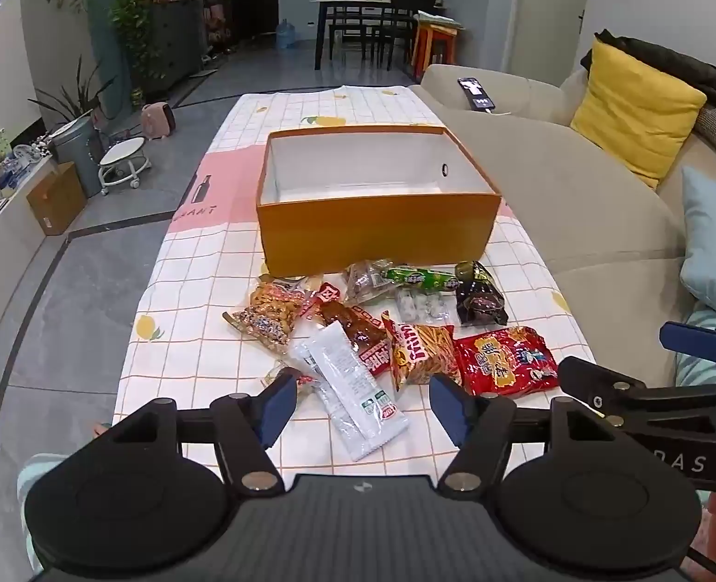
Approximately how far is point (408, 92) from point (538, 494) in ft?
3.96

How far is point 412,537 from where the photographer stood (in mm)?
45

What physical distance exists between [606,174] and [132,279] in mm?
1467

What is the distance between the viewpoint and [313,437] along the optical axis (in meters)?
0.30

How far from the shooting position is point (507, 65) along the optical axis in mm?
2082

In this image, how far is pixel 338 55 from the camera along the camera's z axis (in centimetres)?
331.9

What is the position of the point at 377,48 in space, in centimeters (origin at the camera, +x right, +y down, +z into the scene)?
(21.1, -279.3, 327.3)

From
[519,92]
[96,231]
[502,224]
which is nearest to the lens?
[502,224]

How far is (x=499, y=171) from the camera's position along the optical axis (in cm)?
67.9

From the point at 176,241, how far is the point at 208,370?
0.827 ft

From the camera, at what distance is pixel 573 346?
0.38 meters

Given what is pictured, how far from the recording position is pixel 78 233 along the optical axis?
1.16m

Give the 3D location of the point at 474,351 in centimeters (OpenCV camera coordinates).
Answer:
(12.4, 6.5, 35.0)

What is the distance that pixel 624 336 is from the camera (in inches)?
15.51

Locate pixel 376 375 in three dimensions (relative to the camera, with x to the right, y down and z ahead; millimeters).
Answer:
(19, 88, 357)

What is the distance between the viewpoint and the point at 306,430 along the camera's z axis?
1.015 feet

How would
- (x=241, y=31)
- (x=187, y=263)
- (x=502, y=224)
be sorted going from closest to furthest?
(x=187, y=263), (x=502, y=224), (x=241, y=31)

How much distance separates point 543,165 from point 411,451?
72.6cm

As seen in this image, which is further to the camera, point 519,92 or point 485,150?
point 519,92

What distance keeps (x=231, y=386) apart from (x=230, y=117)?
0.82m

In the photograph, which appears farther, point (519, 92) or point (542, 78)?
point (542, 78)

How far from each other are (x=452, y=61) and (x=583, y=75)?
1687 millimetres

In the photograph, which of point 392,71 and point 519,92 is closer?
point 519,92
